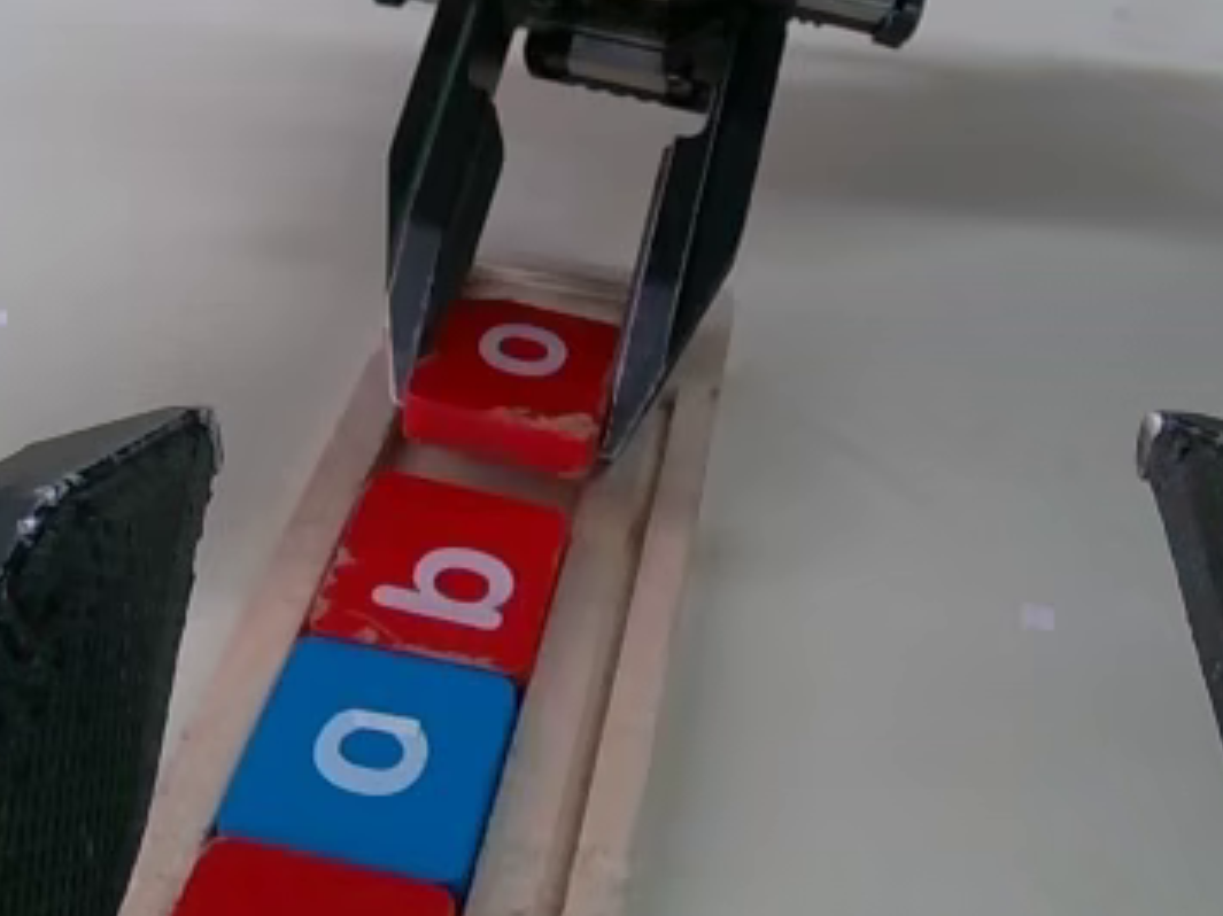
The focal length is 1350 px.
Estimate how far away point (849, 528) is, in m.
0.22
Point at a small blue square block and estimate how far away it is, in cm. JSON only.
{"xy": [370, 766], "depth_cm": 16.9}
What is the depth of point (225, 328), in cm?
24.2
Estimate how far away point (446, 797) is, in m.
0.17
